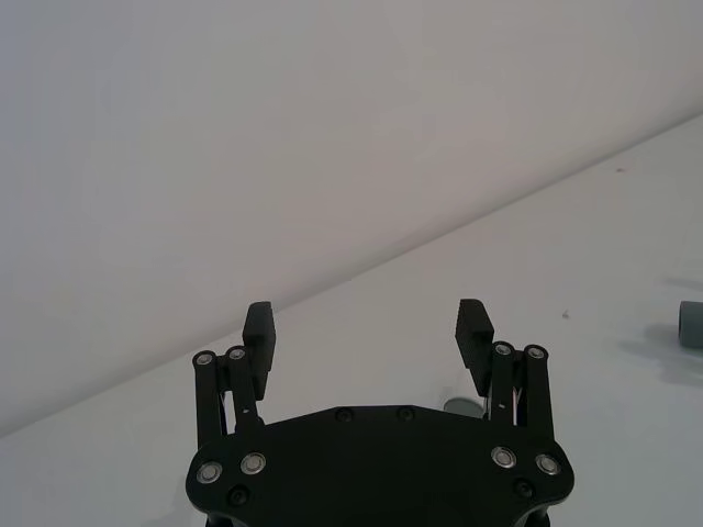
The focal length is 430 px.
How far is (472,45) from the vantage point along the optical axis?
373 millimetres

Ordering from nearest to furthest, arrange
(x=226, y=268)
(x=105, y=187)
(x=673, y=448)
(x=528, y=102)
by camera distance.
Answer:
(x=673, y=448) → (x=105, y=187) → (x=226, y=268) → (x=528, y=102)

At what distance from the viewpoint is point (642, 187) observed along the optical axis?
45.2 cm

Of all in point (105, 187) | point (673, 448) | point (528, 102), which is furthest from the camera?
point (528, 102)

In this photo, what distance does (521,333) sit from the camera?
11.29 inches

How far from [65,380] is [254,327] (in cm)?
23.4

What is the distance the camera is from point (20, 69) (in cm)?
22.6

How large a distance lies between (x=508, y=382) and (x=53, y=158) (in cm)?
26.8

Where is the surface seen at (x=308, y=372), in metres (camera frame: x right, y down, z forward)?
(-0.027, 0.069, 0.277)

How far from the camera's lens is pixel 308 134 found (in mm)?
327

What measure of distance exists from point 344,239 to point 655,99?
1.490 ft

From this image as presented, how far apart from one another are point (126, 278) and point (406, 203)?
242mm

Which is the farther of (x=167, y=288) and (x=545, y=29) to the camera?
(x=545, y=29)

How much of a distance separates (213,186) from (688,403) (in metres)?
0.32

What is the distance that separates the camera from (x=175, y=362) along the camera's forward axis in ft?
0.99

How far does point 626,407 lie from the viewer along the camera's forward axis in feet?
0.76

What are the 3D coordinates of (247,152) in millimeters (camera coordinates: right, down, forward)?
(-73, -81, 308)

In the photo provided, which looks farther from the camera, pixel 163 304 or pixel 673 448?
pixel 163 304

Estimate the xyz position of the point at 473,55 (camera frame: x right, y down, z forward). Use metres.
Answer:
(0.108, -0.184, 0.377)

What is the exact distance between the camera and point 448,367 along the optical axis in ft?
0.88

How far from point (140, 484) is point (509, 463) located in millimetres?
206

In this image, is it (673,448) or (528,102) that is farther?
(528,102)

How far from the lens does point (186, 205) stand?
300mm
